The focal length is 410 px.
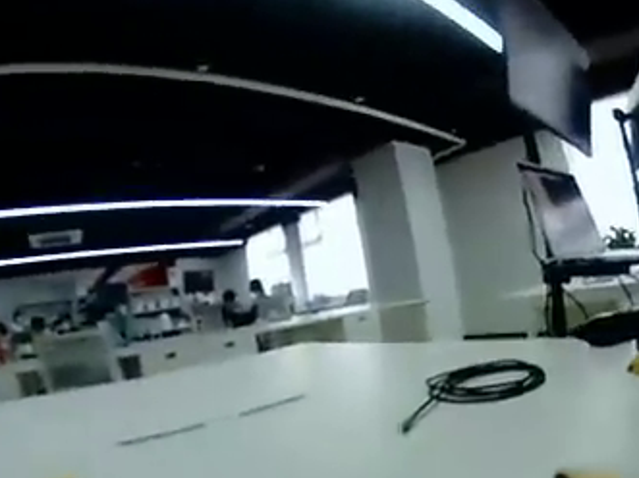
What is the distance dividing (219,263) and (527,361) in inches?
225.91

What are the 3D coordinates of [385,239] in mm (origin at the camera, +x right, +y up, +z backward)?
(787, -4, -4855)

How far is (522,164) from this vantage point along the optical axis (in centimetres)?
85.0

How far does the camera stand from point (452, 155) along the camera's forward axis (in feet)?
18.200

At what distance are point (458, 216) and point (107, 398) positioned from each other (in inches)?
210.17

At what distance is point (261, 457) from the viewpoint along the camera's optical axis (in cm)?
35.7

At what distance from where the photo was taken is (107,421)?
1.809ft

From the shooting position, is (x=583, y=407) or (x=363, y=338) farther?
(x=363, y=338)

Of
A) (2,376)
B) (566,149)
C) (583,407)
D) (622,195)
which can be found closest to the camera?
(583,407)

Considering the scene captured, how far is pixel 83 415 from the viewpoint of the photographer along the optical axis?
23.69 inches

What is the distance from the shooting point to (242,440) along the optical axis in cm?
42.2

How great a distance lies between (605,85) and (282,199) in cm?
450.5

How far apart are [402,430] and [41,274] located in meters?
6.258

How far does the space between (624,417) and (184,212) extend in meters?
6.275

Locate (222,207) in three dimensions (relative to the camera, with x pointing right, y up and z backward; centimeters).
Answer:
(-147.8, 51.0, -614.5)

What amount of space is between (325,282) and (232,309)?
2755 millimetres

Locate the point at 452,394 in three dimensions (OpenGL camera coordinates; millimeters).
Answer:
(171, -193, -468)

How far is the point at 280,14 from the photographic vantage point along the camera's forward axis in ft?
8.350

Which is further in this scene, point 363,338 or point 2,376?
point 363,338

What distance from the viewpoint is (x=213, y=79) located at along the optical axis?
2.873m

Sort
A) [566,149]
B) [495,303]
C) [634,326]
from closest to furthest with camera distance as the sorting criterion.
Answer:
1. [634,326]
2. [566,149]
3. [495,303]

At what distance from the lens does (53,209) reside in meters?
4.137

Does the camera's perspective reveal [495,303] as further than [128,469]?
Yes
